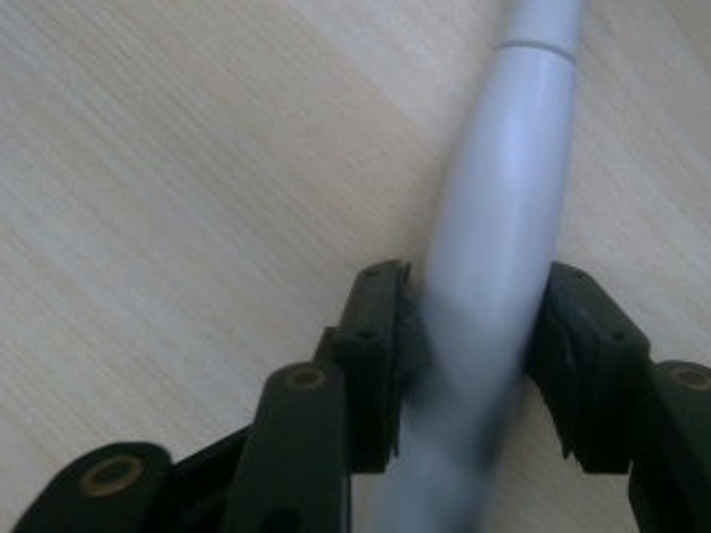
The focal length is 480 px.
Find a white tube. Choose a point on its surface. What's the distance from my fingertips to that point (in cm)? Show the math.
Where the fingertips would meet: pixel (461, 294), depth ≈ 11.2 cm
White tube: pixel (487, 260), depth ≈ 8.3 cm
Ahead = object depth - fingertip depth = 8.3 - 11.2 = -2.9 cm
Right of the fingertips ≈ 0.2 cm
Down from the fingertips ≈ -0.7 cm
Total distance = √(ahead² + right² + down²) = √((-2.9)² + 0.2² + (-0.7)²) = 3.0 cm
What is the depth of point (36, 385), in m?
0.12
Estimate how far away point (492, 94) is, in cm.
8.5
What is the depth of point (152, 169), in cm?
11.2
